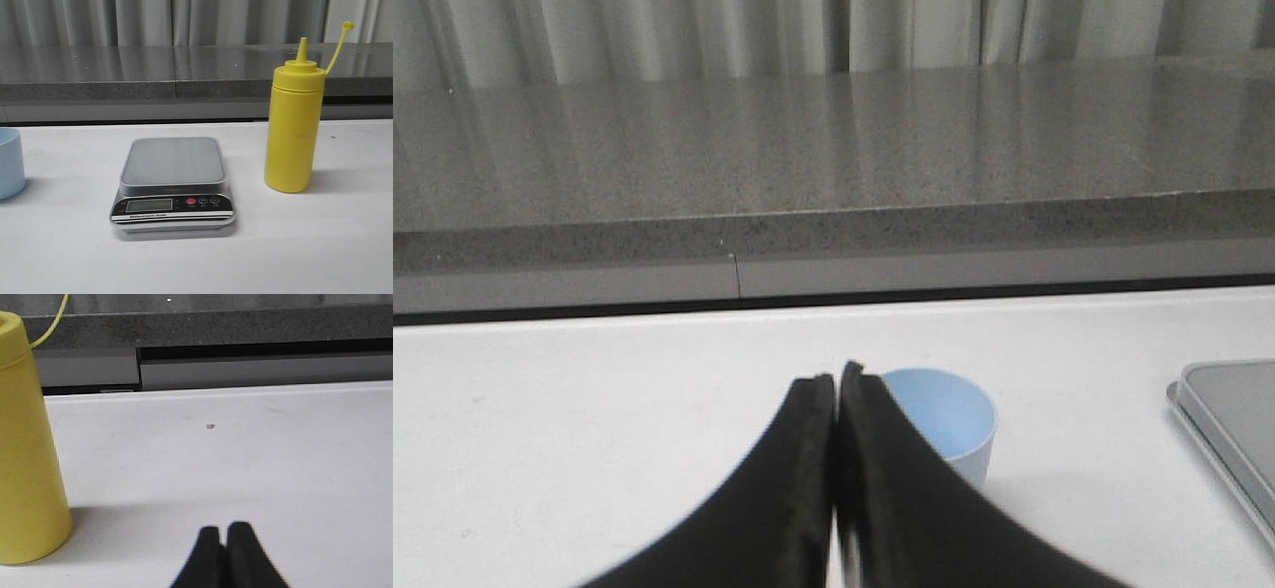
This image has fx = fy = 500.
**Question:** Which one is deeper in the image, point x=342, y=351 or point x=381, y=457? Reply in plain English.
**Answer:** The more distant is point x=342, y=351.

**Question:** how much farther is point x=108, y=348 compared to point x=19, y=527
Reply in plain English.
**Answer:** Around 217 mm, I think.

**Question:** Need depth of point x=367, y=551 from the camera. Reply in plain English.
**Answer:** That's 344 mm.

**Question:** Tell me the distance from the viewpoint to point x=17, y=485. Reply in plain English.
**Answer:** That's 329 mm.

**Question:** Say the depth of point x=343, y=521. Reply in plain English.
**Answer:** Maybe 371 mm.

